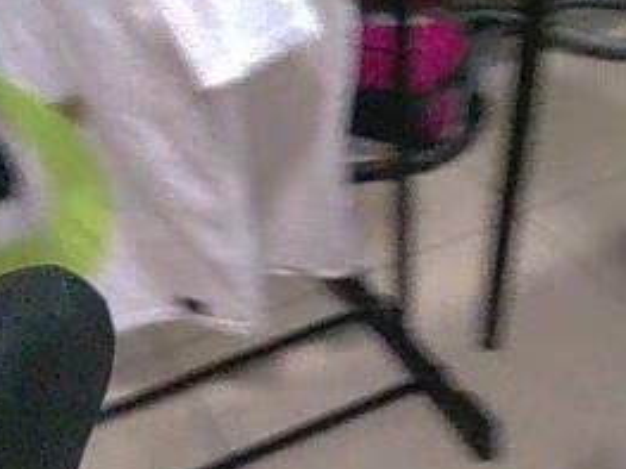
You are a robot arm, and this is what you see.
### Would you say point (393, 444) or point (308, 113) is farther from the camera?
point (393, 444)

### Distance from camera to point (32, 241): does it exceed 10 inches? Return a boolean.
true

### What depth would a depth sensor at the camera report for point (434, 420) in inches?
39 inches

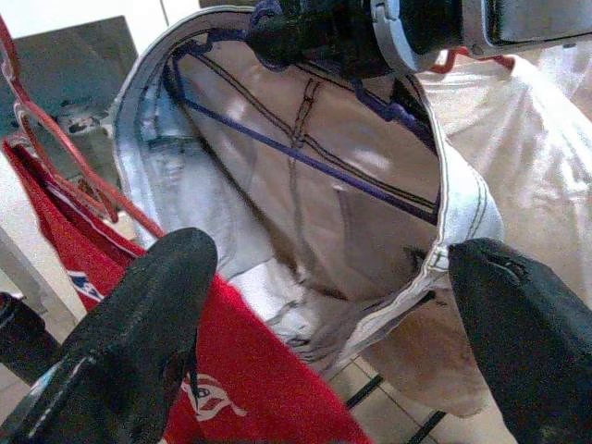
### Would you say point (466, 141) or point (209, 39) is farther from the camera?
point (466, 141)

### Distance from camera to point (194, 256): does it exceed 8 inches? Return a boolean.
false

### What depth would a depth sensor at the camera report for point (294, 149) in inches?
13 inches

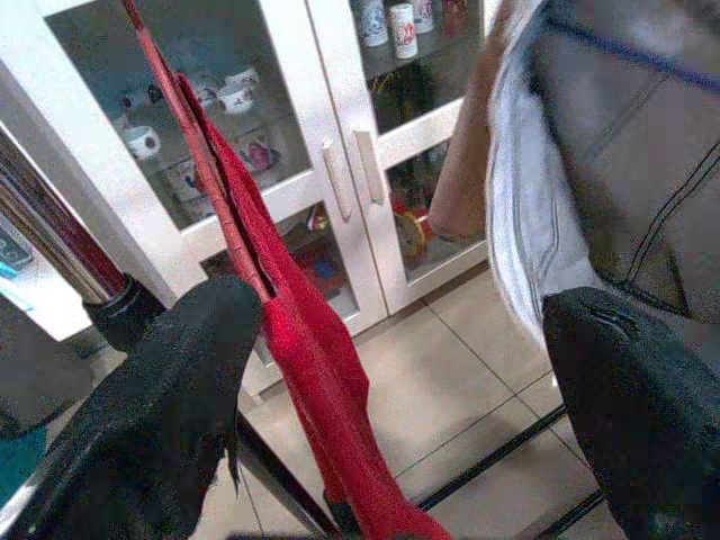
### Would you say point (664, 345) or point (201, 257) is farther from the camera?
point (201, 257)

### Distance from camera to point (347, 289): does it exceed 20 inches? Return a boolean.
true

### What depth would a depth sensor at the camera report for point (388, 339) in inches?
41 inches

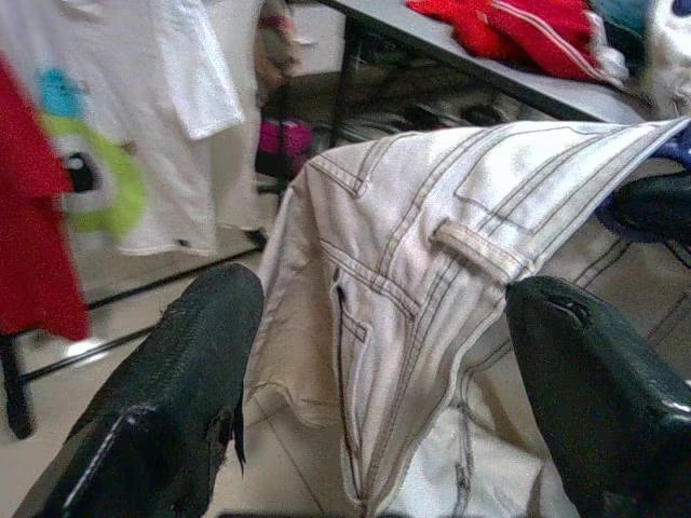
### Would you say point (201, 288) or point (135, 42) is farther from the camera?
point (135, 42)

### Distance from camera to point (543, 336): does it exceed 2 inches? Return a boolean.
true

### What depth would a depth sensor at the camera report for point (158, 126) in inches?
26 inches

